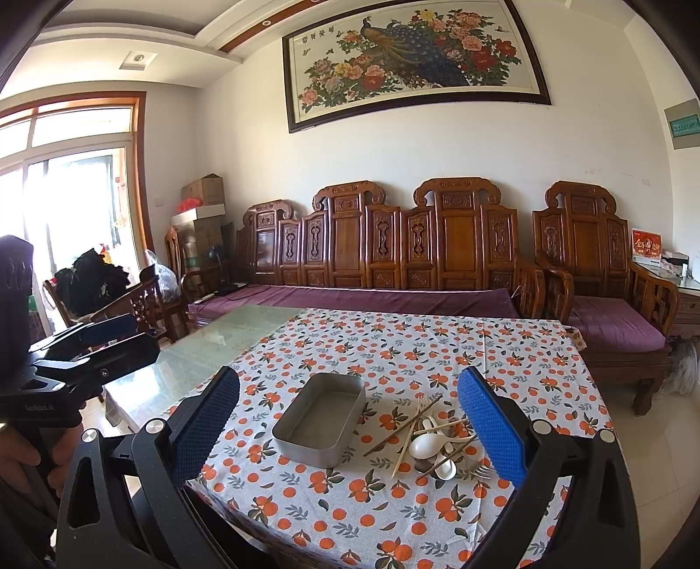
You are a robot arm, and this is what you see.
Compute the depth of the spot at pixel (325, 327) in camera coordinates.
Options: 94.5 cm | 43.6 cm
94.5 cm
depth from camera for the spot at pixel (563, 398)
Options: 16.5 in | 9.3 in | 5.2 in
16.5 in
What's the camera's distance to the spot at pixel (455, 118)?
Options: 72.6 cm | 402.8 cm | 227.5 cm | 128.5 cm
128.5 cm
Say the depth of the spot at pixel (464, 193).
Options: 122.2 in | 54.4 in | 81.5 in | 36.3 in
54.4 in
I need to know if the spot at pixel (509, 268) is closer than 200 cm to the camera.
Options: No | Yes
Yes
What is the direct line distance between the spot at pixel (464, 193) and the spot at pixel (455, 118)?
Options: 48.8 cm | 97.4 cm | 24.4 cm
48.8 cm
